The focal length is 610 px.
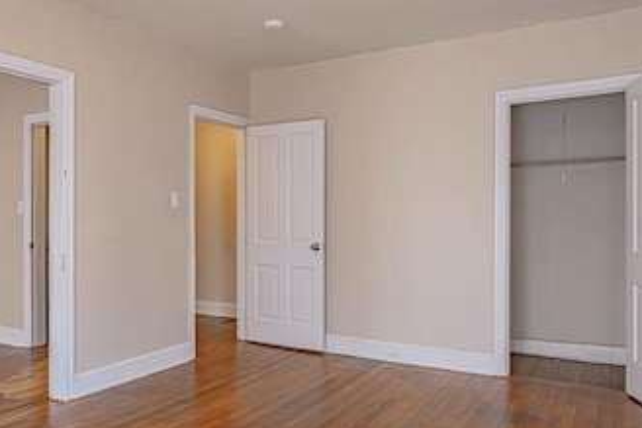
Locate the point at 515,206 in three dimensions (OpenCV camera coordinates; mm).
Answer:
(1728, -65, 5821)

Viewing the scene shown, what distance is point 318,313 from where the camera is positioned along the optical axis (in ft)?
18.0

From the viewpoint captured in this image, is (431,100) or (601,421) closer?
(601,421)

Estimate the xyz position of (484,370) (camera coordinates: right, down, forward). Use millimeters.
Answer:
(1229, 1207, 4879)

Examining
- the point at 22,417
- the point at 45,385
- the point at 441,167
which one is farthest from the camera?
the point at 441,167

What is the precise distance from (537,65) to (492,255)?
1437 mm

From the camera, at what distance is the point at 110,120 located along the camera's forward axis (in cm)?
425

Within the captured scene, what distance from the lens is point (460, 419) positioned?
12.5 ft

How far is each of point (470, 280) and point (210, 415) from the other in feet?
7.66

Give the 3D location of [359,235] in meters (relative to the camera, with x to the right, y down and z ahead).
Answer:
(0.31, 0.19, 5.41)

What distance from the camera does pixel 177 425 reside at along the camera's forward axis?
3498mm

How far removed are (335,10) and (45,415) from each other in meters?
3.20

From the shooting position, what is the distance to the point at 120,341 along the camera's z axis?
170 inches

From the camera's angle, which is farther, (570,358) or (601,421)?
(570,358)

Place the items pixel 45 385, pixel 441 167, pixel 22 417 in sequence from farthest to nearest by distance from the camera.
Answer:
pixel 441 167 > pixel 45 385 > pixel 22 417

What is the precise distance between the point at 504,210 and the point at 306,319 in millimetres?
1930

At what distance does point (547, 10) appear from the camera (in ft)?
14.3

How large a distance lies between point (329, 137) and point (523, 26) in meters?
1.75

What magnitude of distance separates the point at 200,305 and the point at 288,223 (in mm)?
2591

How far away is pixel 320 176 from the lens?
5489mm

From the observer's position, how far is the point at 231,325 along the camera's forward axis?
6.90 meters

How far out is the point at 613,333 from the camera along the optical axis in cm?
541
